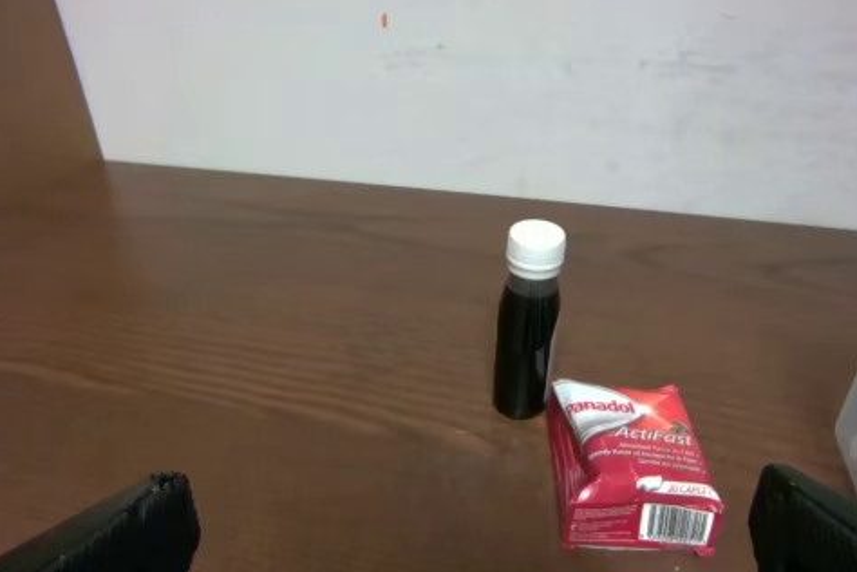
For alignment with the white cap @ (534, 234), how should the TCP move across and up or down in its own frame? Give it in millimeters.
Right 38 mm, down 34 mm.
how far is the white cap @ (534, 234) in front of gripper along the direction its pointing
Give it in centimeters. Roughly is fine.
21 cm.
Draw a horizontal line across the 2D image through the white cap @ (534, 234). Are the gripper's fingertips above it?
No.
